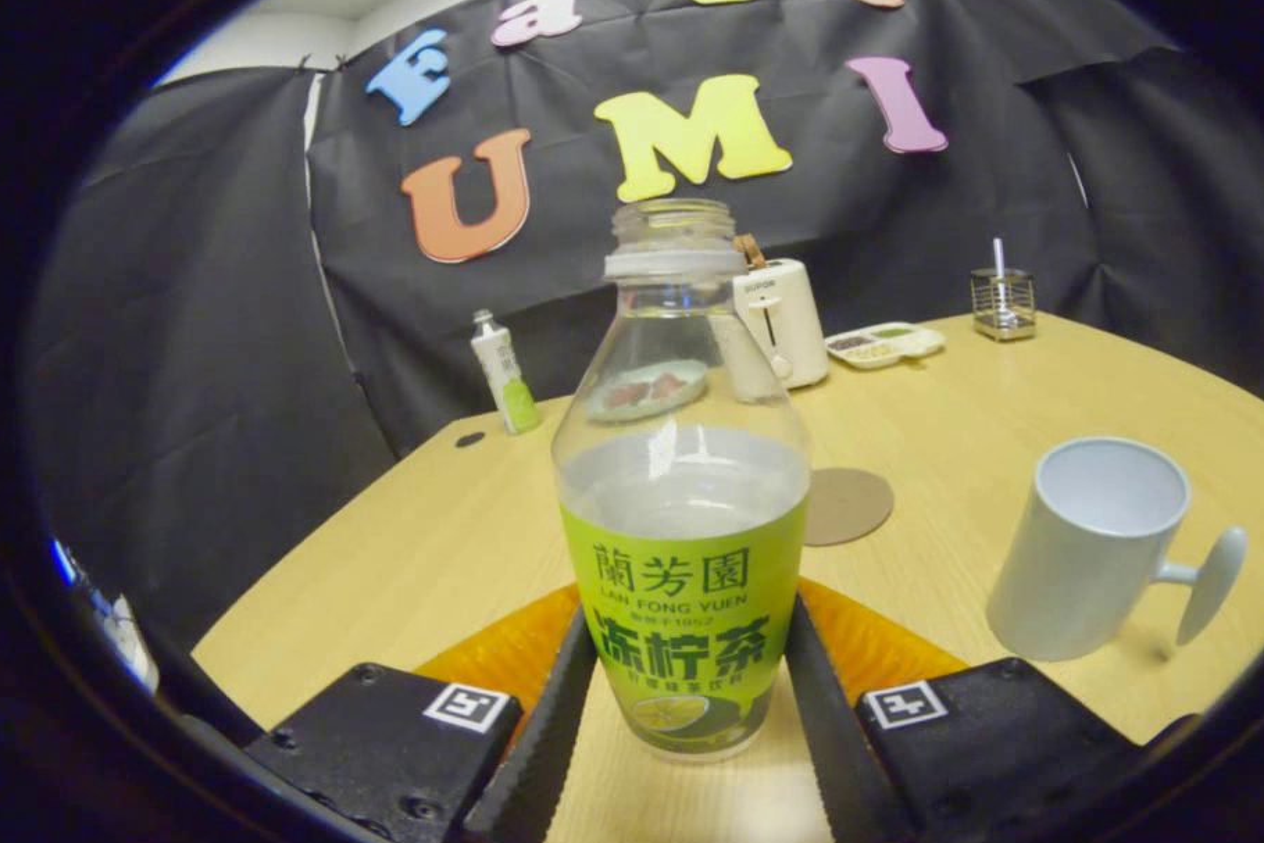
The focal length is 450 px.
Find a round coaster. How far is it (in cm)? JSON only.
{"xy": [852, 492], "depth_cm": 29.2}
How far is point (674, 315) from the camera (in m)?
0.096
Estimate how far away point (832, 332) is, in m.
0.796
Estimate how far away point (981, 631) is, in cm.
14.6
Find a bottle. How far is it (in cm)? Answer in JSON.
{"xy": [678, 443], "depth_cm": 9.0}
